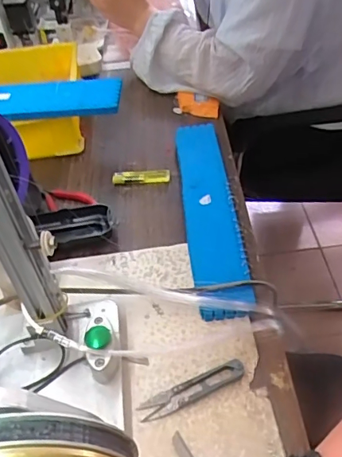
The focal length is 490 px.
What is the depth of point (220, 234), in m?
0.607
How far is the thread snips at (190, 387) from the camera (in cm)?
45.1
